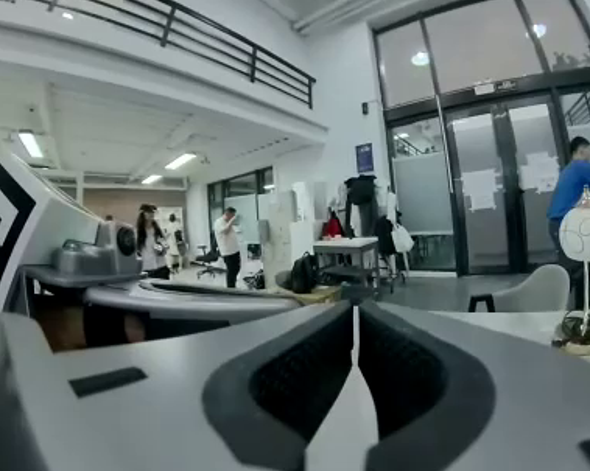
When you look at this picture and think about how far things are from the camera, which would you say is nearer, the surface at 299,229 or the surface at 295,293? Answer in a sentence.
Between the surface at 295,293 and the surface at 299,229, the nearer to the camera turns out to be the surface at 295,293.
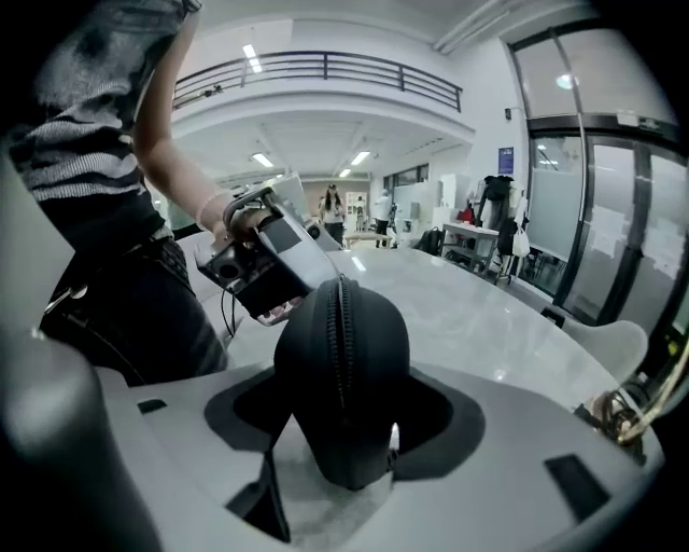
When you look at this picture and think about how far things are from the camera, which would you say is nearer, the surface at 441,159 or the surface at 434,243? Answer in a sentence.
Between the surface at 434,243 and the surface at 441,159, the nearer to the camera turns out to be the surface at 434,243.
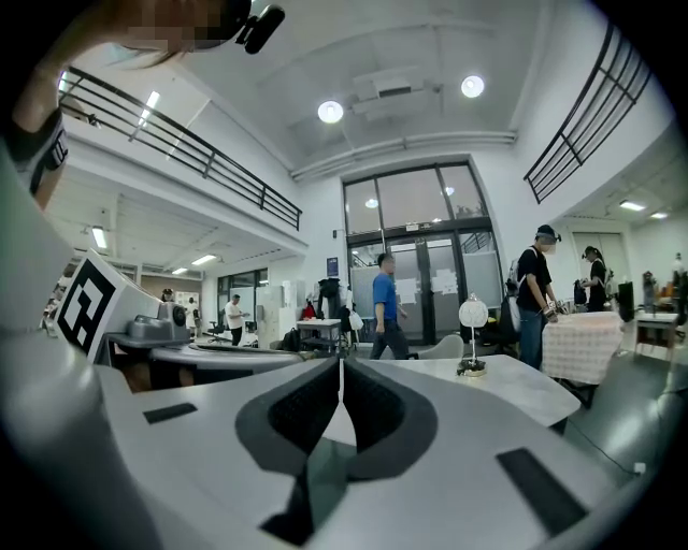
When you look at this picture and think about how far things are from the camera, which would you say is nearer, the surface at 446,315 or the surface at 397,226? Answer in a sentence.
Between the surface at 397,226 and the surface at 446,315, the nearer to the camera turns out to be the surface at 446,315.
